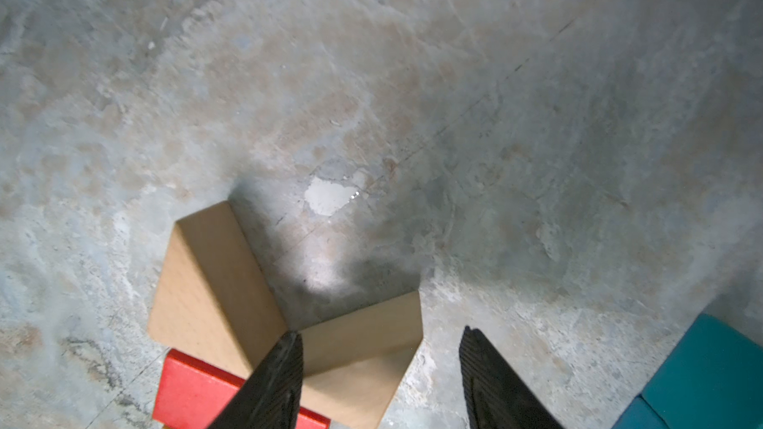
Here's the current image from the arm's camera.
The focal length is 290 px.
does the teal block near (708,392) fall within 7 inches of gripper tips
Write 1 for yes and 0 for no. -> 1
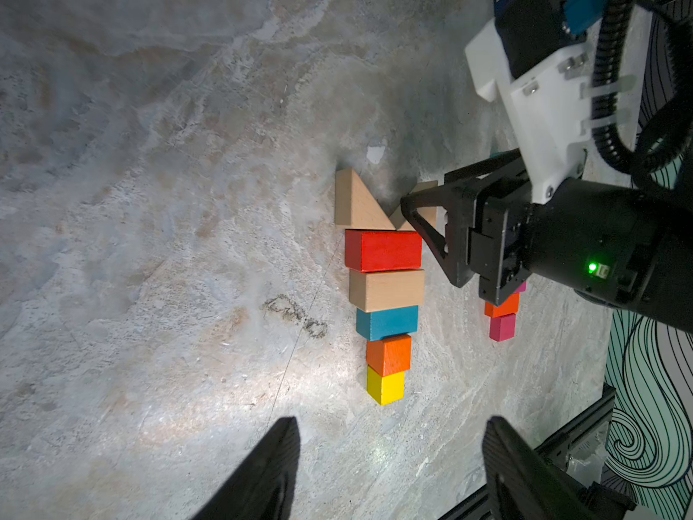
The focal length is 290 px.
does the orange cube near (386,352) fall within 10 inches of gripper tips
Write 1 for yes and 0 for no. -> 1
